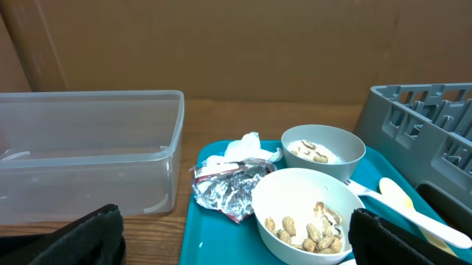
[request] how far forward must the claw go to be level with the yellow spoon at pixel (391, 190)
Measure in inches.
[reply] 7.4 in
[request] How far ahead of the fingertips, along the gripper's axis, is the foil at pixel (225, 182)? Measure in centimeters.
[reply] 17.7 cm
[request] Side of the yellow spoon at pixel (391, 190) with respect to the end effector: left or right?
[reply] right
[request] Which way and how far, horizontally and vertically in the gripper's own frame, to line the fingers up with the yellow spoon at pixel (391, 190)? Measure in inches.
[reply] 8.4 in right, then 5.6 in down
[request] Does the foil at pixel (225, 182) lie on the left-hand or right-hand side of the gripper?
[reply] left
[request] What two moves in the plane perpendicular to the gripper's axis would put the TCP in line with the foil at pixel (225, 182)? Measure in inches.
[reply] 0.6 in left, then 4.7 in down
